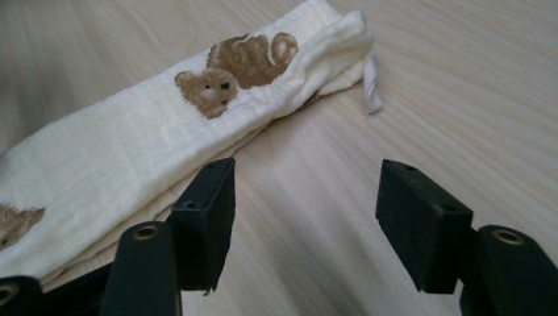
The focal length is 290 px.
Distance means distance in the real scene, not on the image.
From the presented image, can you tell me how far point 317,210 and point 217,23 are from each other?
162 millimetres

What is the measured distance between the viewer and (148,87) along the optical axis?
0.527 feet

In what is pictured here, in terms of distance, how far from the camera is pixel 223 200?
82mm

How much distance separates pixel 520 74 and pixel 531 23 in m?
0.051

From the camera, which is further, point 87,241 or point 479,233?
point 87,241

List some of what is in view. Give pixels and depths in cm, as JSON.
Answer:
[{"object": "small white tag", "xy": [373, 84], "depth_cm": 16.5}, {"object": "cloth", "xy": [130, 158], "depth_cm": 14.4}]

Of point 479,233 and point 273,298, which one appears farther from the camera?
point 273,298

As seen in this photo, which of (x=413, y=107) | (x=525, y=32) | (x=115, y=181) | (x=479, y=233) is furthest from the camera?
(x=525, y=32)

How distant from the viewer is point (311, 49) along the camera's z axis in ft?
0.515

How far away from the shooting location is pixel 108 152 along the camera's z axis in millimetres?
146

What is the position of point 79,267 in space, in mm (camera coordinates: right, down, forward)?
(-90, 50, 129)

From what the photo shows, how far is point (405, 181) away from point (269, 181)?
7.5 cm

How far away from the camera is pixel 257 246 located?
0.420ft

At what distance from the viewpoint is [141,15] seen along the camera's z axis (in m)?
0.228

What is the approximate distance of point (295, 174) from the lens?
0.475ft

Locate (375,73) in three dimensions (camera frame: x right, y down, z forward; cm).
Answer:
(5.8, -5.1, 16.9)

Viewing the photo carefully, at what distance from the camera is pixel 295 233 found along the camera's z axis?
13.0cm

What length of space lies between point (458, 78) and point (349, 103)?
0.223 feet
